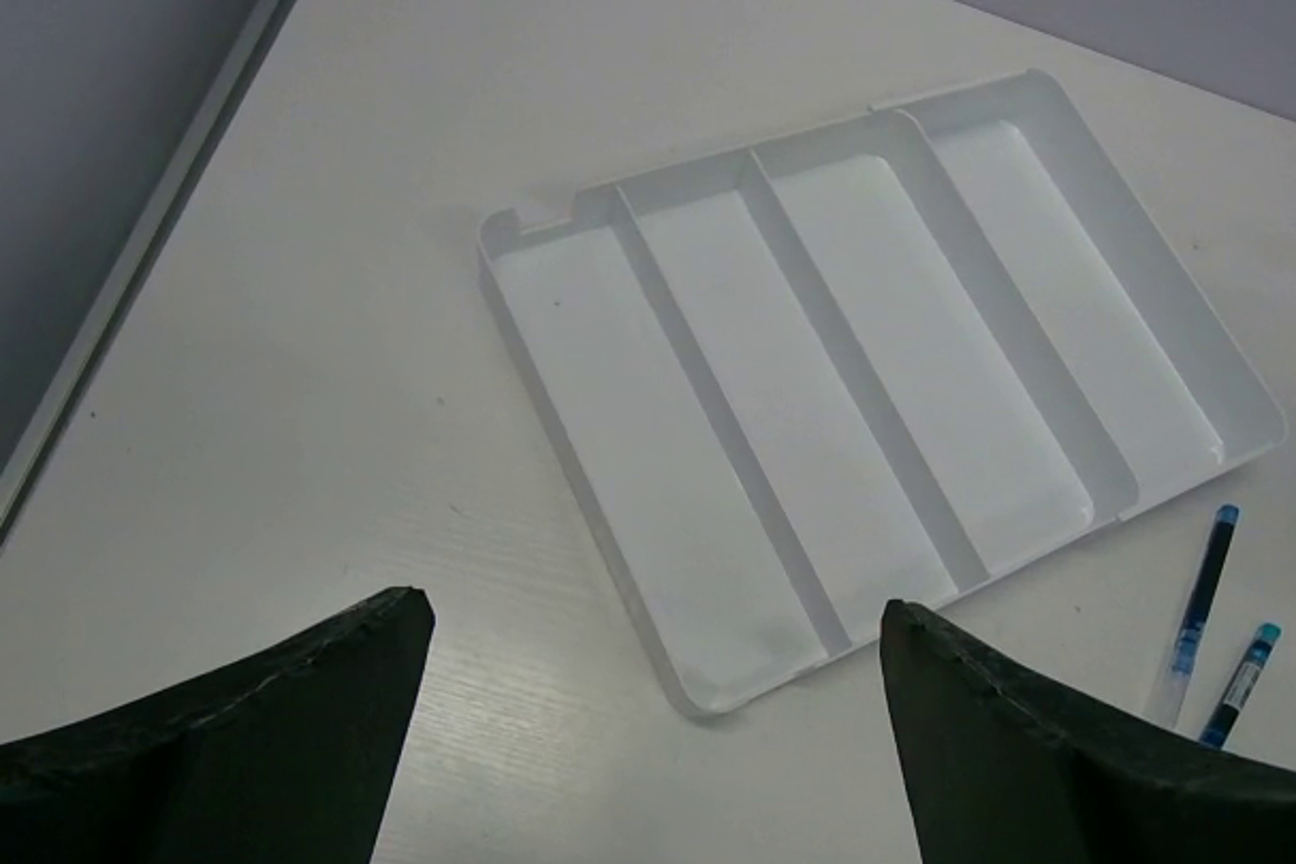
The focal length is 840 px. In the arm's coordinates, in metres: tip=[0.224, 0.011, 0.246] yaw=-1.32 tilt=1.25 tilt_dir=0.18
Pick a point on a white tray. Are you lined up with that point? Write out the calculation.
White tray: at (850, 363)
Spot straight below the gripper: (559, 745)
Gap right in the image ≈ 0.143 m
Gap up in the image ≈ 0.202 m
Image right, in the arm's axes = (cos(yaw), sin(yaw)) = (cos(-1.32), sin(-1.32)) = (0.248, -0.969)
Image up, in the arm's axes = (-sin(yaw), cos(yaw)) = (0.969, 0.248)
Move = gap right × image right + gap up × image up = 0.143 × (0.248, -0.969) + 0.202 × (0.969, 0.248) = (0.231, -0.088) m
Target = tip + move = (0.224, 0.011) + (0.231, -0.088) = (0.455, -0.077) m
Distance to move = √(0.231² + (-0.088)²) = 0.247 m
Lined up (within 0.02 m)? 0.247 ≥ 0.02, so no
